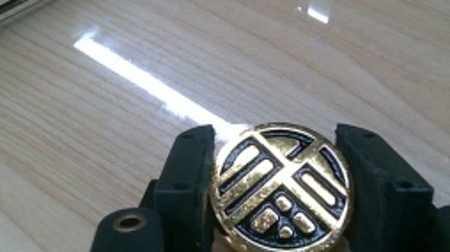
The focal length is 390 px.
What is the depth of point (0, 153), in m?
0.12
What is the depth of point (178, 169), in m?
0.08
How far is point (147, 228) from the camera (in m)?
0.06
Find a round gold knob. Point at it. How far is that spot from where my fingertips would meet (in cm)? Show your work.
Where the fingertips would meet: at (272, 152), depth ≈ 11.2 cm
Round gold knob: at (280, 190), depth ≈ 8.1 cm
Ahead = object depth - fingertip depth = 8.1 - 11.2 = -3.1 cm
Right of the fingertips ≈ -0.1 cm
Down from the fingertips ≈ 0.6 cm
Distance = √(ahead² + right² + down²) = √((-3.1)² + (-0.1)² + 0.6²) = 3.2 cm
